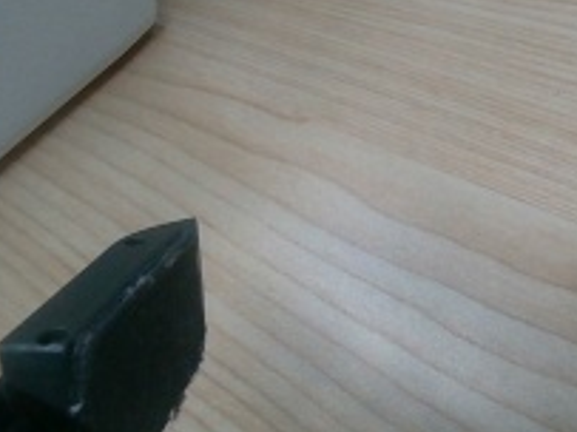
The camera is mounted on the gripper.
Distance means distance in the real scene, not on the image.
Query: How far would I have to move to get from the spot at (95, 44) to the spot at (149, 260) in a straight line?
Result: Close to 143 millimetres.
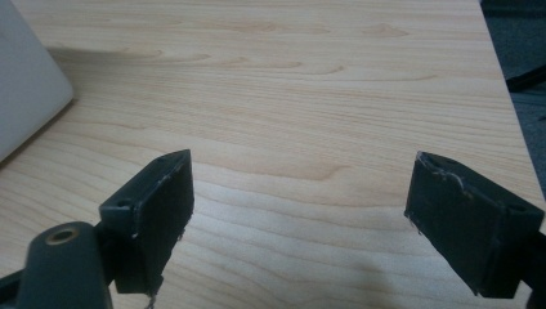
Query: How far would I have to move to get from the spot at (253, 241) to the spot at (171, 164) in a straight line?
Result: Close to 62 millimetres.
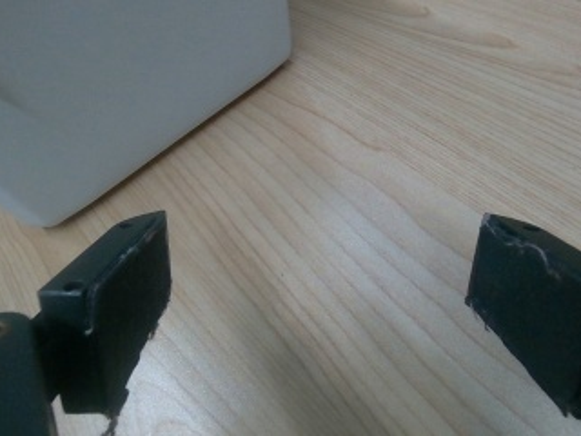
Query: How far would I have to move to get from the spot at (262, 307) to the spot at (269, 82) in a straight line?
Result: Close to 123 millimetres.
